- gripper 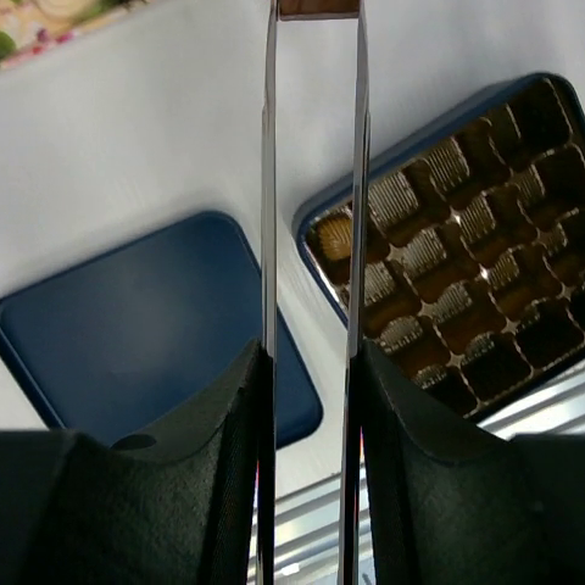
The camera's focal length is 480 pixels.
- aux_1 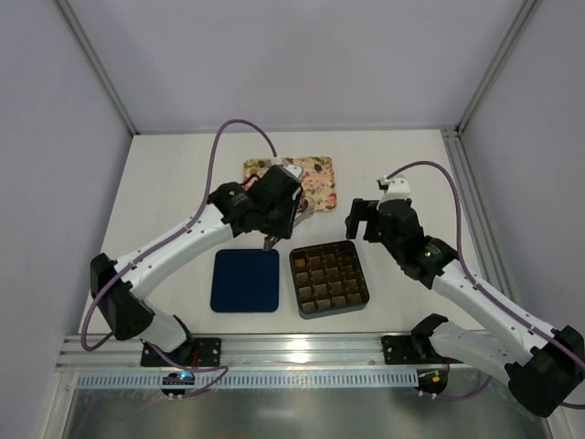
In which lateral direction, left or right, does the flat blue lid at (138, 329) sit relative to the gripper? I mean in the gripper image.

Left

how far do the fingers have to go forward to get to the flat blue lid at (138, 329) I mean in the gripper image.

Roughly 4.5 in

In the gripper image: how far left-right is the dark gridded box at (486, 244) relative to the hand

Right 4.6 in

